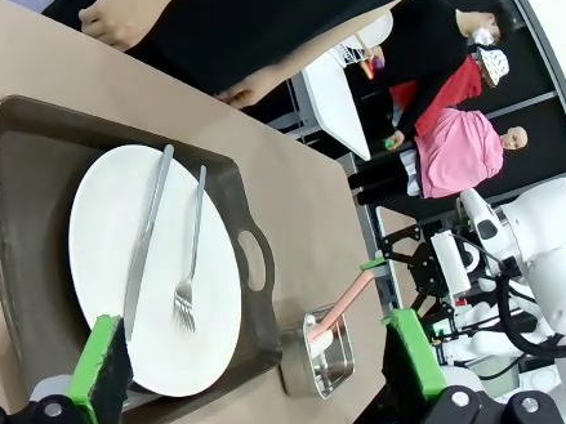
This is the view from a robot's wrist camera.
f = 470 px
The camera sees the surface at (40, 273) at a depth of 0.34 m.
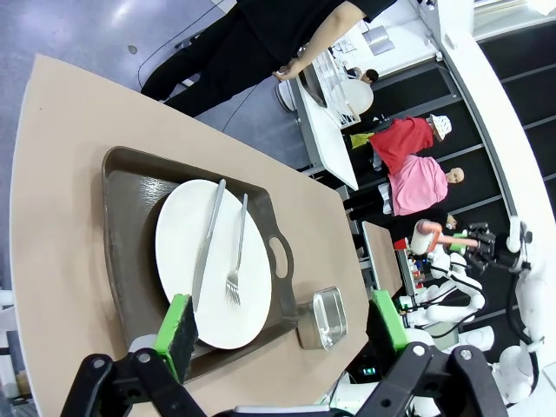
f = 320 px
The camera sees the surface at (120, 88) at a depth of 0.40 m.
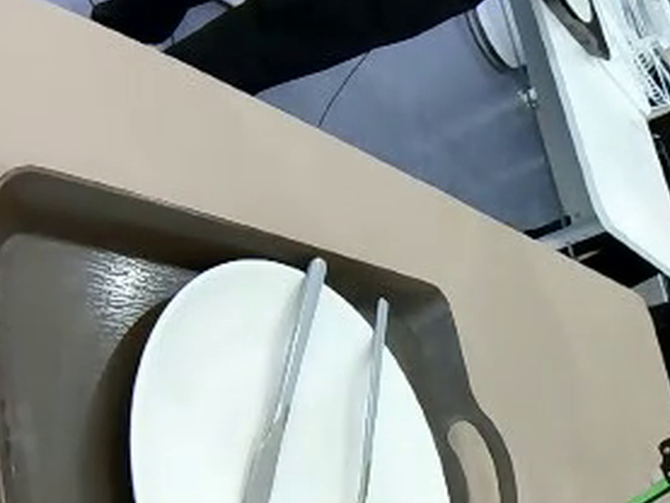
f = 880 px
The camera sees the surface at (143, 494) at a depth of 0.36 m.
